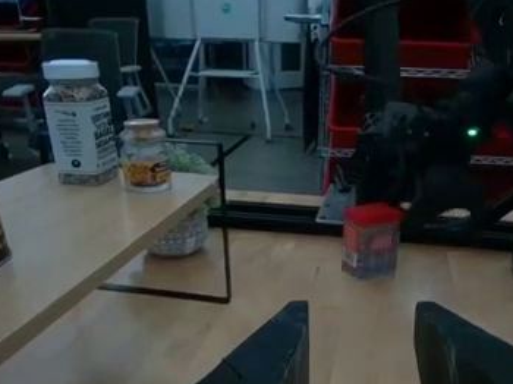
Question: Does the jar at (78, 113) stretch wider than 4 cm? Answer yes or no.
Answer: Yes

Question: Please determine how far apart the lid at (62, 69) and the jar at (78, 113) are. In cm, please.
Answer: 3.8 cm

Question: How much distance separates the camera from the lid at (62, 69) (cm)?
Answer: 40.4 cm

